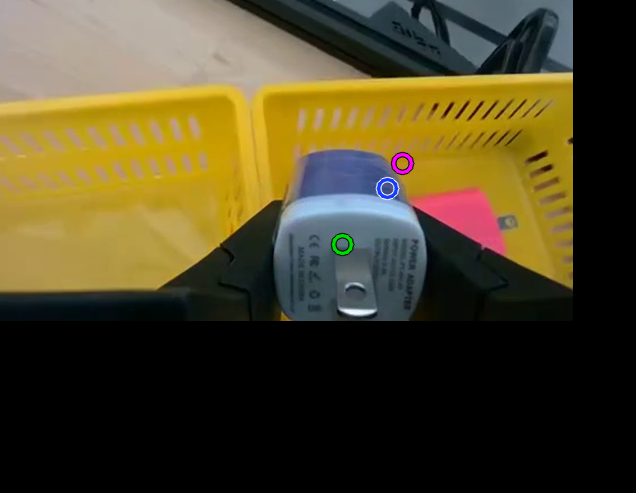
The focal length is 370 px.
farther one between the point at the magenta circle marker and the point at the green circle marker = the point at the magenta circle marker
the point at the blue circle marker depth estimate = 3.2 in
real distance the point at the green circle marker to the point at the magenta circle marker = 4.8 in
